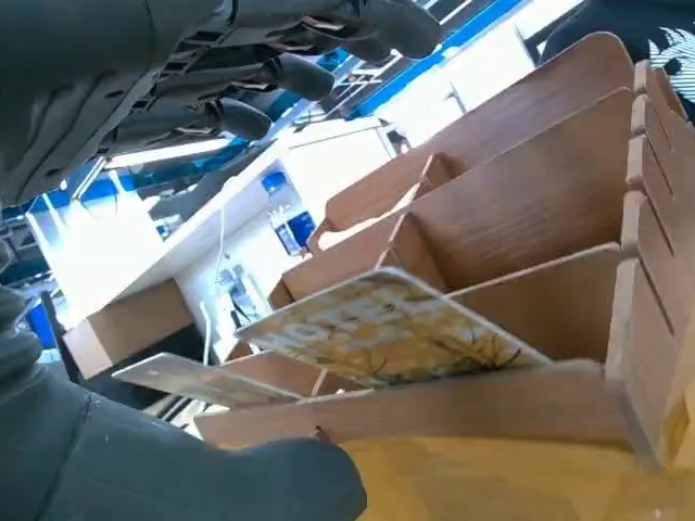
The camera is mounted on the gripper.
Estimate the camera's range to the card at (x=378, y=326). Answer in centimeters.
Maybe 9.2cm.

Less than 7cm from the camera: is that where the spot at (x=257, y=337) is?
No.

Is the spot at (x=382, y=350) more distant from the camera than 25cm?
No.

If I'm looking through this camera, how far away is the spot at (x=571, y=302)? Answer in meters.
Looks like 0.118m.

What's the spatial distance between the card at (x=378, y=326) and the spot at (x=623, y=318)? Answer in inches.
Estimated: 1.8in.

